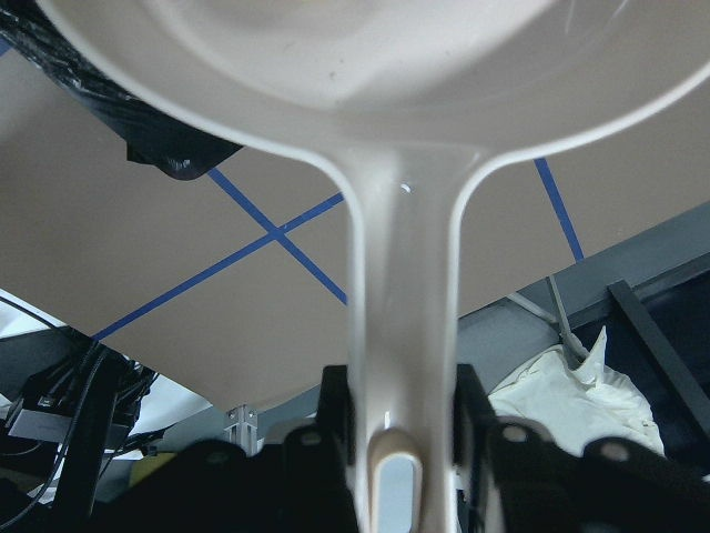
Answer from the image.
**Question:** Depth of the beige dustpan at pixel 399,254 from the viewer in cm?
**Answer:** 15.2

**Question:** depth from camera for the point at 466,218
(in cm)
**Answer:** 50.6

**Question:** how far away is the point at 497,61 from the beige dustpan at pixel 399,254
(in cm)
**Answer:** 9.0

